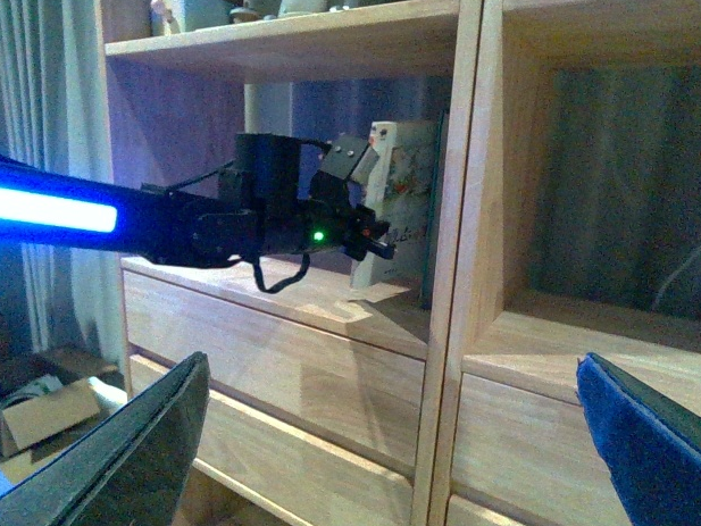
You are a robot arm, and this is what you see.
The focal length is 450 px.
Q1. Give me the range from the camera to the spot at (x=530, y=456).
A1. 0.424 meters

Q2. Quick one: depth of the spot at (x=358, y=474)?
A2. 0.548 meters

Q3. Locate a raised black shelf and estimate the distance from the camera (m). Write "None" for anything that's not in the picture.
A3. None

Q4. how about the shelf near (x=445, y=365), is it farther than 0.7 meters from the camera
(Y/N)
Write "None" for anything that's not in the picture.
A4. N

